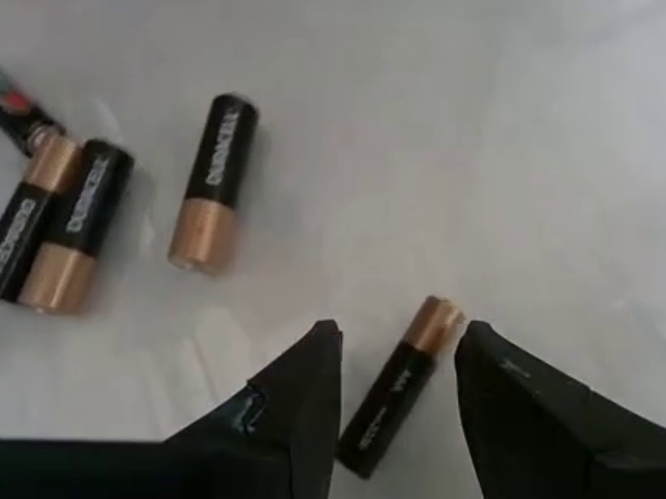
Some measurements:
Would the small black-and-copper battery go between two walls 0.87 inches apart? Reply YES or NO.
YES
